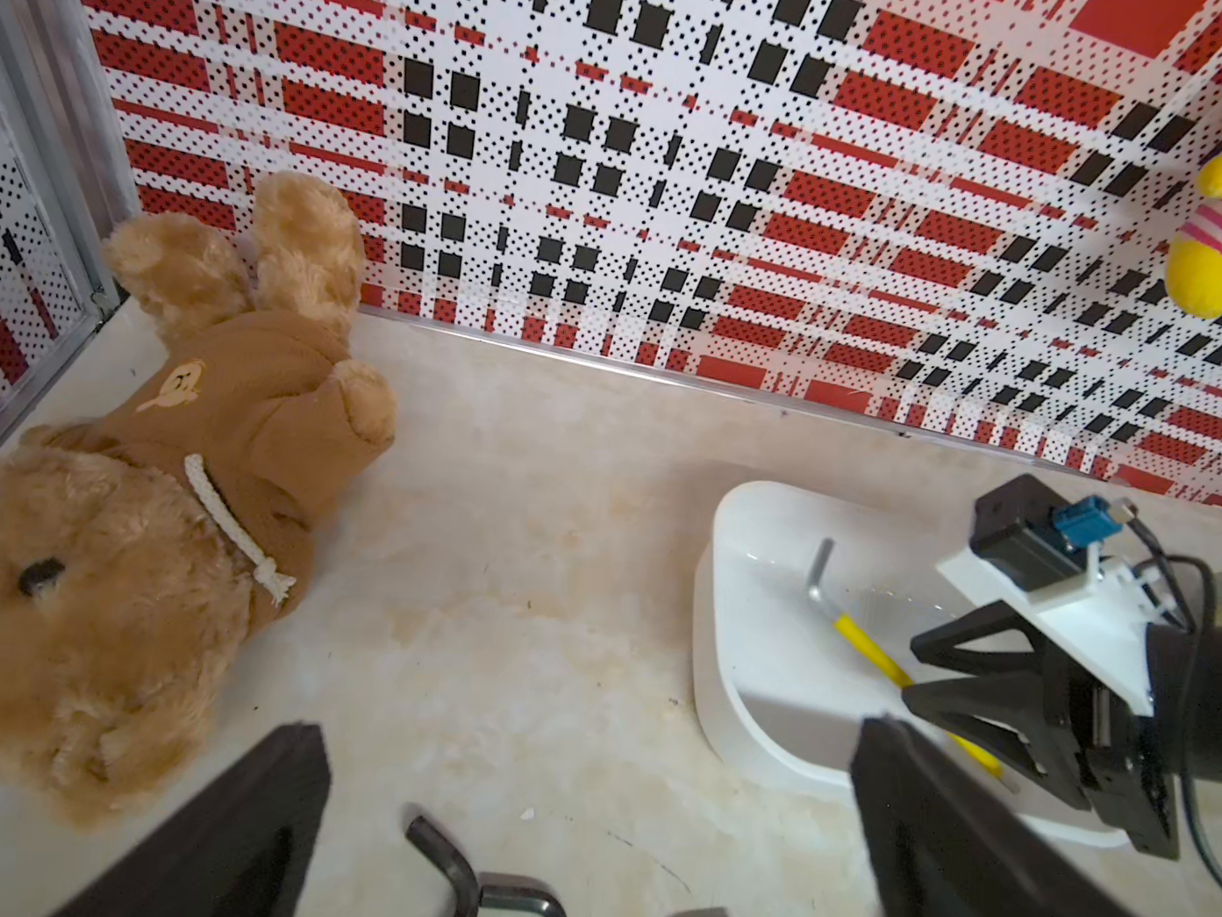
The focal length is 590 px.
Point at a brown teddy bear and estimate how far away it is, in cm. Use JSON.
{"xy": [125, 539], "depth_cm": 23.3}
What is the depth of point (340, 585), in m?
0.343
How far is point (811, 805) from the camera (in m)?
0.335
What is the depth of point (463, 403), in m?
0.457
